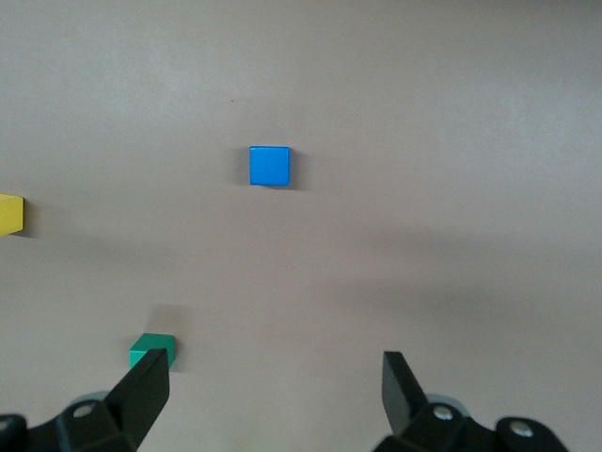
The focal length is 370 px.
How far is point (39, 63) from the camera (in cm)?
48.7
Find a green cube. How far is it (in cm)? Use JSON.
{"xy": [154, 341], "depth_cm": 56.2}
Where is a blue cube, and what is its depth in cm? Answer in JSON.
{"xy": [270, 167], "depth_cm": 46.5}
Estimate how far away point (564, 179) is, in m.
0.519
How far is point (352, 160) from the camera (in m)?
0.515
